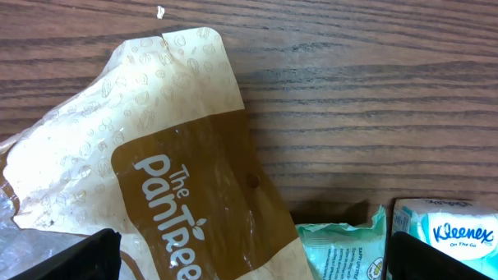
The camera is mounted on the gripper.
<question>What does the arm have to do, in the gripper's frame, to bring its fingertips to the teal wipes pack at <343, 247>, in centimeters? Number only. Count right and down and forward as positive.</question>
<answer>(+4.1, +2.8, +2.6)</answer>
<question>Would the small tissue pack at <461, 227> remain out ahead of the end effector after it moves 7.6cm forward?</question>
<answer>no</answer>
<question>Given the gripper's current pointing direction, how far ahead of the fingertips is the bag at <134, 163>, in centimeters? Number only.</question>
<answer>2.2</answer>
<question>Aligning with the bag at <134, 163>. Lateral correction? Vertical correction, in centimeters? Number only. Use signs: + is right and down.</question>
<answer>(-5.1, -2.0)</answer>
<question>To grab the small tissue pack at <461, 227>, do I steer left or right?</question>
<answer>right</answer>
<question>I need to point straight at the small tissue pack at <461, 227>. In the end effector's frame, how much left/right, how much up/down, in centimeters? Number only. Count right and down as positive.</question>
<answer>(+10.4, +2.3)</answer>
